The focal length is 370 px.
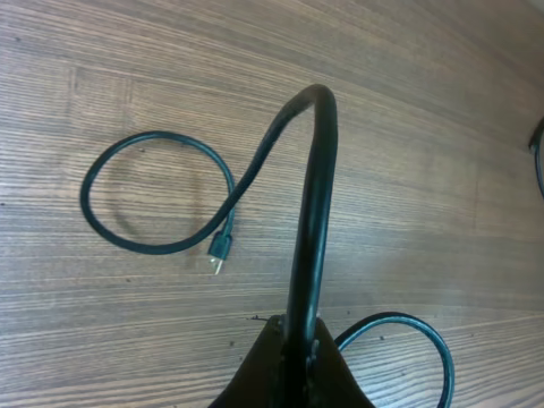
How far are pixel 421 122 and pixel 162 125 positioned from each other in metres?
0.304

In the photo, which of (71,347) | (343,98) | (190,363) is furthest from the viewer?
(343,98)

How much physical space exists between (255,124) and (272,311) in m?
0.169

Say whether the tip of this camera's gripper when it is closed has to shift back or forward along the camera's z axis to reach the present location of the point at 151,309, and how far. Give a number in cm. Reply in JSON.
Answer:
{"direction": "forward", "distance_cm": 19.1}

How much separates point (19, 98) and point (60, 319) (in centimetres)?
15.0

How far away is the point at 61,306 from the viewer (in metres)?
0.260

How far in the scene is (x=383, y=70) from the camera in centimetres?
40.9

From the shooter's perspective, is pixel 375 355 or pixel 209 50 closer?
pixel 209 50

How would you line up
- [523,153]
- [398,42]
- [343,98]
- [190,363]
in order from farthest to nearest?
[523,153] → [398,42] → [343,98] → [190,363]

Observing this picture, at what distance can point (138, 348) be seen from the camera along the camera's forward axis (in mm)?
281

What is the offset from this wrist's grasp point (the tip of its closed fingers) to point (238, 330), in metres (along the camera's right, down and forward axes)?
(-0.034, 0.074, 0.223)

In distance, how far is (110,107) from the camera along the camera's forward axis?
27.9cm

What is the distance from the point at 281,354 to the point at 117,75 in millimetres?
270

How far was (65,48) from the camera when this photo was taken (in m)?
0.267

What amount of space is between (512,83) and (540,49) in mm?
116

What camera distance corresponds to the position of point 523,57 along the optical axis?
554mm

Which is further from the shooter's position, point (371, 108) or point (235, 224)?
point (371, 108)

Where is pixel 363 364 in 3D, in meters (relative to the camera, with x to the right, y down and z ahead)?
(0.096, 0.169, 0.380)

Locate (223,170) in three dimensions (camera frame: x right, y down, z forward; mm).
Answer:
(-40, -28, 315)

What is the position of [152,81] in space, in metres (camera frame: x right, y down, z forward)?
(-0.092, -0.096, 0.293)

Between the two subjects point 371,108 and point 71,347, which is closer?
point 71,347

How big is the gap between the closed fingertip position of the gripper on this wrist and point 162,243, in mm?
216

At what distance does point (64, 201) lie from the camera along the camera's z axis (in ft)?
0.862

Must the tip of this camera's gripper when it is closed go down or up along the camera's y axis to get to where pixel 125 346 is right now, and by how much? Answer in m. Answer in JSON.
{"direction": "down", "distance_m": 0.071}

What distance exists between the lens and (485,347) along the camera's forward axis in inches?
18.95

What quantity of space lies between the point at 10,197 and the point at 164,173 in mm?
99

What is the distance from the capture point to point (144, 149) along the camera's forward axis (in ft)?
0.946
